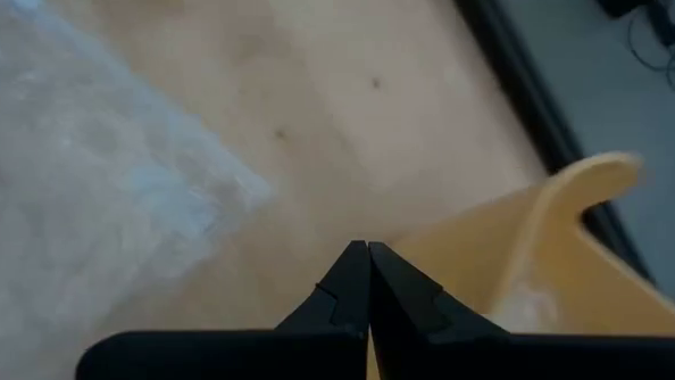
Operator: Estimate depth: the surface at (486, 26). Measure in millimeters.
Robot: approximately 262mm
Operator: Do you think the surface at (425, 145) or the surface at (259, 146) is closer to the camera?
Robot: the surface at (259, 146)
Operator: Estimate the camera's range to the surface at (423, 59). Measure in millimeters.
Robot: approximately 248mm
